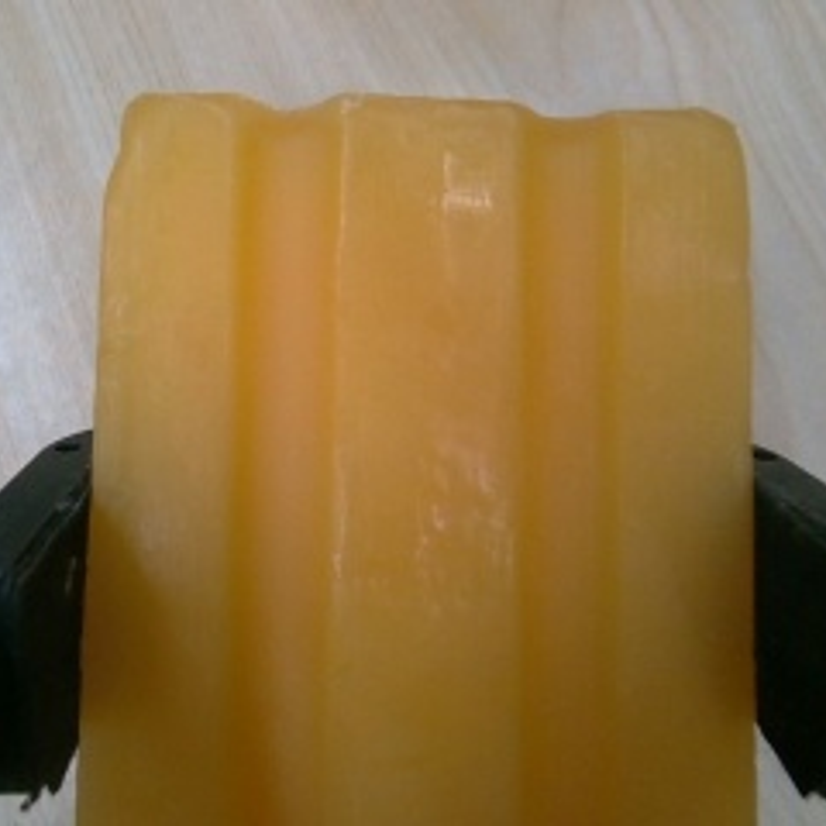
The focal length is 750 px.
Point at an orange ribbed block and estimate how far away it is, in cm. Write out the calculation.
Position in the image: (407, 466)
Edge pixels: (94, 459), (748, 459)
Size in the image = 748 − 94 = 654 px
Real size ≈ 6.6 cm
Depth = focal length × real size / size in the image = 750 × 6.6 / 654 = 7.6 cm
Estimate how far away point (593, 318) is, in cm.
7.3
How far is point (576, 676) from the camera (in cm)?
7.2
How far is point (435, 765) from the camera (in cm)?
7.0
